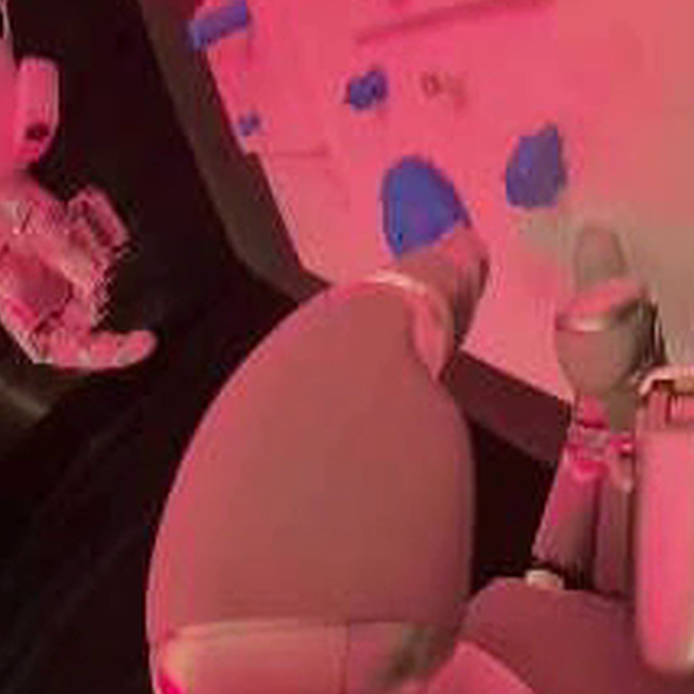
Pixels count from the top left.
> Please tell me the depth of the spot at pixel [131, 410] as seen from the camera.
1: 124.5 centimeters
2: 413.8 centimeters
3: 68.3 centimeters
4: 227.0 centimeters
1
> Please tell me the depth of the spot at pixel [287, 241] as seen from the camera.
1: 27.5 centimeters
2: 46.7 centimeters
2
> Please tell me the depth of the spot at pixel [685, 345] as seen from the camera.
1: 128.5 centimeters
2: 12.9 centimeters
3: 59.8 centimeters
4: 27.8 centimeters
2
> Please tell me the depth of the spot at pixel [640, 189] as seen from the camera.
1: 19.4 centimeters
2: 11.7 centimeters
2
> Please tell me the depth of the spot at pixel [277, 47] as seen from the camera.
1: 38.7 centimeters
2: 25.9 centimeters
2
